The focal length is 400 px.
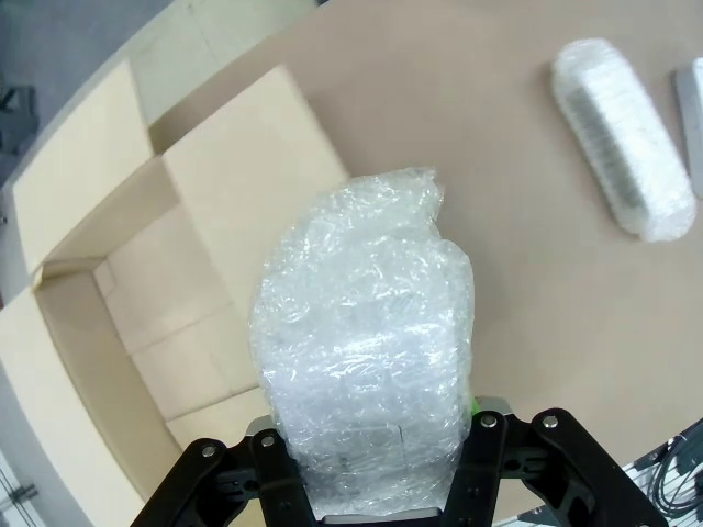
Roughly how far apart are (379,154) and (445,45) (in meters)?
0.125

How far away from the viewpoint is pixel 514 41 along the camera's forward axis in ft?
1.016

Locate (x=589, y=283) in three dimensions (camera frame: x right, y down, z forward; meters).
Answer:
(0.224, 0.014, 0.327)

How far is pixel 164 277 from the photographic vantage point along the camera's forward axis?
41.8cm

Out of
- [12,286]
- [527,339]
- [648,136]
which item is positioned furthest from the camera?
[12,286]

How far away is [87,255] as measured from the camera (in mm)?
393

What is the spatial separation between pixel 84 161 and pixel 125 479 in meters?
0.341

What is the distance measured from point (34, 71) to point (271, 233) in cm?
246.7

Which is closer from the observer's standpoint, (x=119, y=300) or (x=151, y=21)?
(x=119, y=300)

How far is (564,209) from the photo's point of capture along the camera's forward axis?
324mm

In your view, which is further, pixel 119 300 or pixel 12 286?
pixel 12 286

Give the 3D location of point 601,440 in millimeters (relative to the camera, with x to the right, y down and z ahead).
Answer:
(272, 187, 341)

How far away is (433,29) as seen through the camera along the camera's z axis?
32.5 cm

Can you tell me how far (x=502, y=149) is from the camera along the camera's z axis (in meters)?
0.330

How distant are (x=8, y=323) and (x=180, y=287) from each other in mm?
241

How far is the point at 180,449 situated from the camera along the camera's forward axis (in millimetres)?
448

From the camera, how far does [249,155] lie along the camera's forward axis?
26.4 cm

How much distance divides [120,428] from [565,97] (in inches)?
22.27

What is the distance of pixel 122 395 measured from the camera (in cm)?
40.8

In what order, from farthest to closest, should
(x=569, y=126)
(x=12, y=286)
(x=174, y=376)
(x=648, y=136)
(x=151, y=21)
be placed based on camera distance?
(x=12, y=286)
(x=151, y=21)
(x=174, y=376)
(x=569, y=126)
(x=648, y=136)

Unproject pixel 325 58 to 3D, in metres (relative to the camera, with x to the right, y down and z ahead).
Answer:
(-0.024, -0.206, 0.352)

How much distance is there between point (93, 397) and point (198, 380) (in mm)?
129
